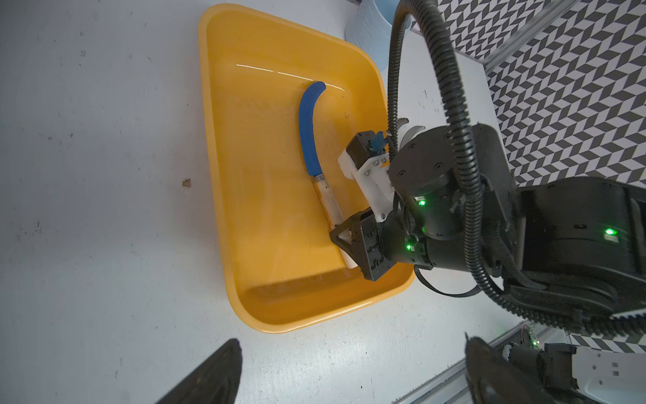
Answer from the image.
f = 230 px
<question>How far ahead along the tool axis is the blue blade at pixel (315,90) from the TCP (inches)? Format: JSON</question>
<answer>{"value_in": 13.5}</answer>
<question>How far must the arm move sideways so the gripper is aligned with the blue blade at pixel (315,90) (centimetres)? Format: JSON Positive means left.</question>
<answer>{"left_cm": 3.3}</answer>
